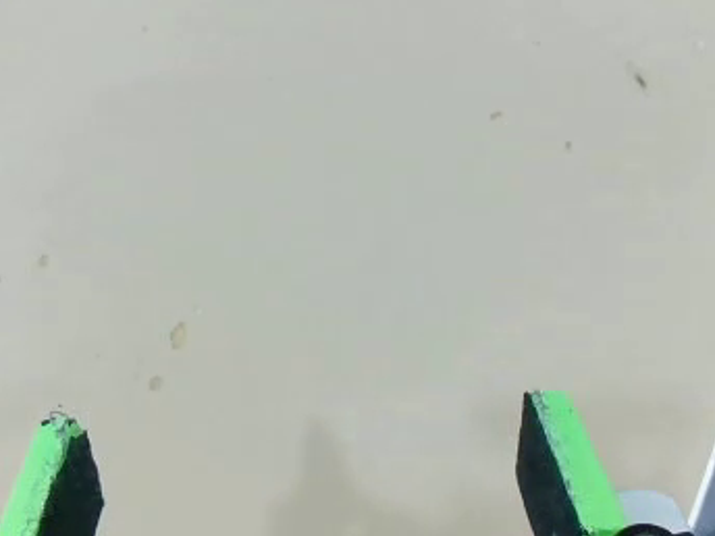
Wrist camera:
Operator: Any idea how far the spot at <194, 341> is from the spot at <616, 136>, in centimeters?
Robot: My estimate is 20.3 centimeters.
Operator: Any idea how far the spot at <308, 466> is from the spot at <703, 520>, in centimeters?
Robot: My estimate is 101.0 centimeters.
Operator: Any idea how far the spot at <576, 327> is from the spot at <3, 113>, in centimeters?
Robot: My estimate is 30.0 centimeters.
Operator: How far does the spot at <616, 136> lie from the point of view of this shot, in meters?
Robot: The spot at <616, 136> sits about 0.312 meters away.
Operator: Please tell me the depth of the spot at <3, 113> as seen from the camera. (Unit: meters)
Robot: Roughly 0.359 meters from the viewpoint.
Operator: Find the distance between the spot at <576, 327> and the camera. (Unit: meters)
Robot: Approximately 0.298 meters.
